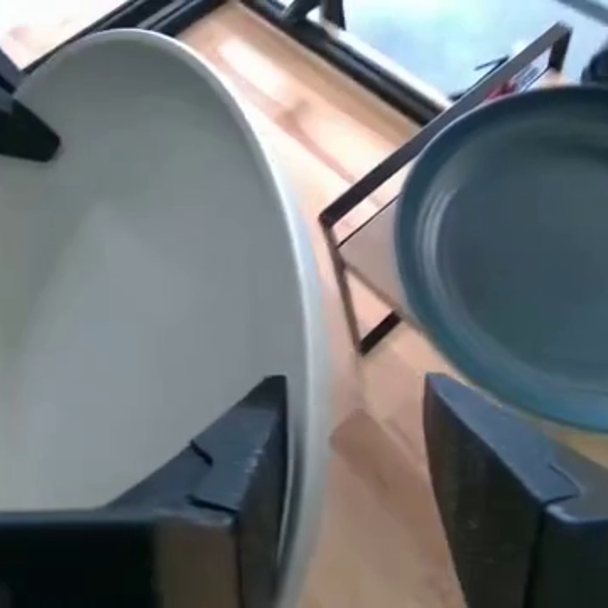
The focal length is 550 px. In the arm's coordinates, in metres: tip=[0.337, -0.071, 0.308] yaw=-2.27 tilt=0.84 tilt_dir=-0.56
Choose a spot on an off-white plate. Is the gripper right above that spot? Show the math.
Off-white plate: at (117, 304)
Going straight down, the gripper lands at: (396, 531)
Offset right in the image ≈ -0.080 m
Offset up in the image ≈ 0.047 m
Image right, in the arm's axes = (cos(yaw), sin(yaw)) = (cos(-2.27), sin(-2.27)) = (-0.644, -0.765)
Image up, in the arm's axes = (-sin(yaw), cos(yaw)) = (0.765, -0.644)
Move = offset right * image right + offset up * image up = -0.080 * (-0.644, -0.765) + 0.047 * (0.765, -0.644) = (0.087, 0.031) m
New position = tip + move = (0.337, -0.071) + (0.087, 0.031) = (0.424, -0.040) m
Length of the move = sqrt(0.087^2 + 0.031^2) = 0.092 m
Lined up (within 0.02 m)? 0.092 >= 0.02, so no
